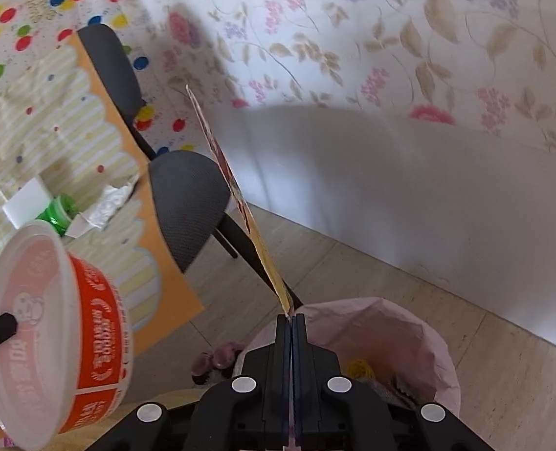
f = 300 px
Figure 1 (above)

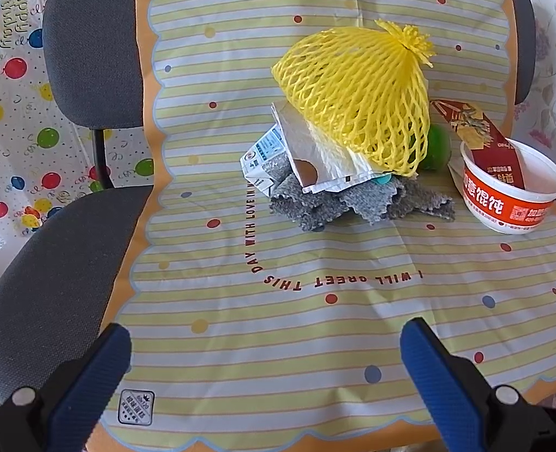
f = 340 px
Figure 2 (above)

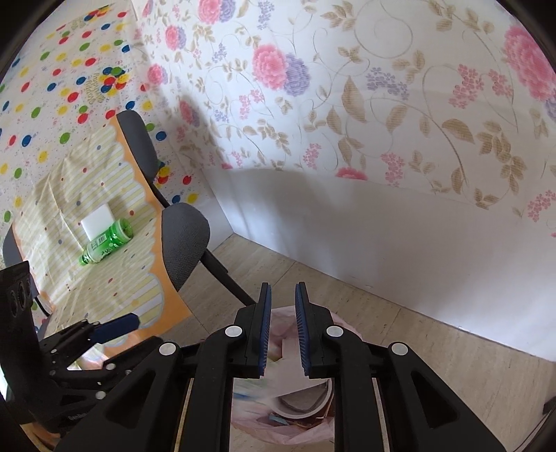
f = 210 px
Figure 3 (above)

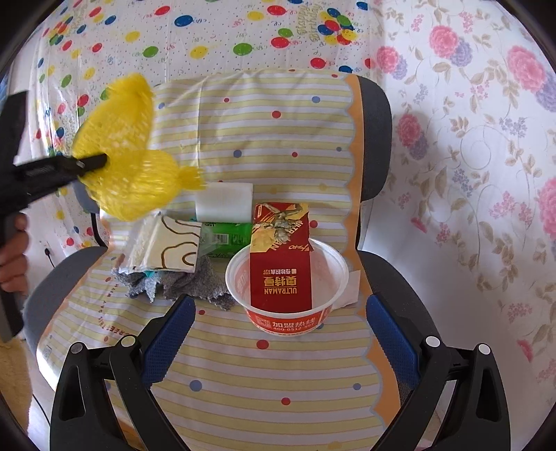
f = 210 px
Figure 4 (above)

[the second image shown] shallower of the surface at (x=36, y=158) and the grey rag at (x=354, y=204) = The grey rag at (x=354, y=204).
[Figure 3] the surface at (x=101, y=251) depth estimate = 43 centimetres.
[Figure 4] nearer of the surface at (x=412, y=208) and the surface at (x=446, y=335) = The surface at (x=446, y=335).
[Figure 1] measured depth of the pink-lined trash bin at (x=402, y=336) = 33 centimetres.
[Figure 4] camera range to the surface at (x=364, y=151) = 45 centimetres.
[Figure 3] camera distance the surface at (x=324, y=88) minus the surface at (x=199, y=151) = -49 centimetres.
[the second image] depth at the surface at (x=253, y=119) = 42 centimetres.
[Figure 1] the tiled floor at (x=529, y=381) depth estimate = 37 centimetres.
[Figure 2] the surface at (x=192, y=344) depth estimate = 25 centimetres.
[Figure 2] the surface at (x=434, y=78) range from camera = 41 centimetres.
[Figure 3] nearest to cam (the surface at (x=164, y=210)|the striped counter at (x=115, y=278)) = The striped counter at (x=115, y=278).
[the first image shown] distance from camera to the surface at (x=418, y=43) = 31 centimetres.
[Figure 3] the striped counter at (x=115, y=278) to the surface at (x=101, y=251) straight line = 18 centimetres.
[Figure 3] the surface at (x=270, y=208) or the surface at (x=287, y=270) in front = The surface at (x=270, y=208).
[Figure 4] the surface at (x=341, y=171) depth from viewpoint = 47 centimetres.
